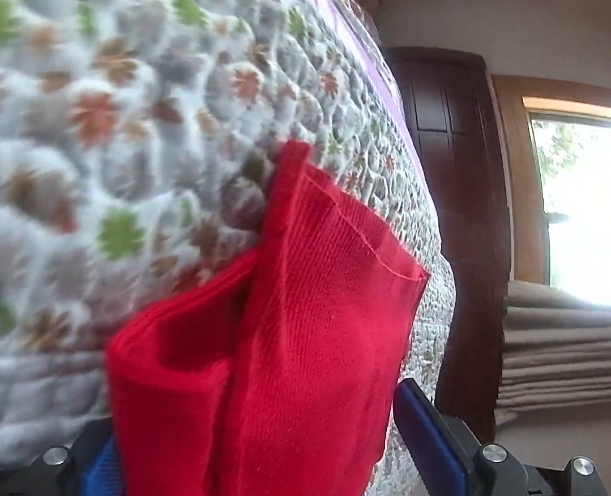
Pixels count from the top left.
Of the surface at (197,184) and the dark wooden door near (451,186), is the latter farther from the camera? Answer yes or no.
yes
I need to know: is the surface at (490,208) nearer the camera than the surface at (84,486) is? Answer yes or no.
no
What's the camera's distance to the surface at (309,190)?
approx. 0.14m
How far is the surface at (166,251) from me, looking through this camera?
approx. 0.09m
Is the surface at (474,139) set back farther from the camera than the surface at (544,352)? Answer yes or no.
yes
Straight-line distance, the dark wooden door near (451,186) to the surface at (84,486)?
approx. 1.45m
